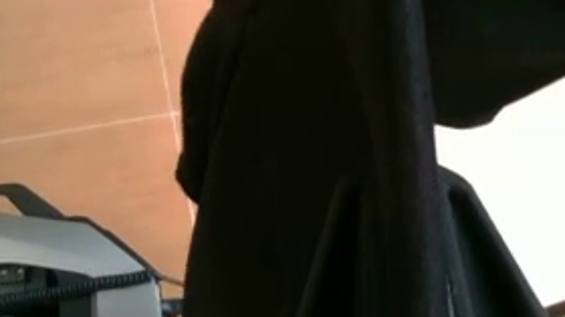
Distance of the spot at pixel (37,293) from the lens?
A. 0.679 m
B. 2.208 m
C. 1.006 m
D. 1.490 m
C. 1.006 m
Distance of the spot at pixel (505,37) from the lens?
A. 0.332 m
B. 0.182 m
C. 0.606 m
C. 0.606 m
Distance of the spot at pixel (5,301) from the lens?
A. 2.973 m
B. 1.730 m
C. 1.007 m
C. 1.007 m
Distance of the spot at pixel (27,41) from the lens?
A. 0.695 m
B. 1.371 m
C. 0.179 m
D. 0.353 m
B. 1.371 m
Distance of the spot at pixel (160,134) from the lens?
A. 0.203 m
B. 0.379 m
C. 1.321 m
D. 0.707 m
C. 1.321 m
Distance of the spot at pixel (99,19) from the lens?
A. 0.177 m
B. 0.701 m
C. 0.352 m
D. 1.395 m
D. 1.395 m
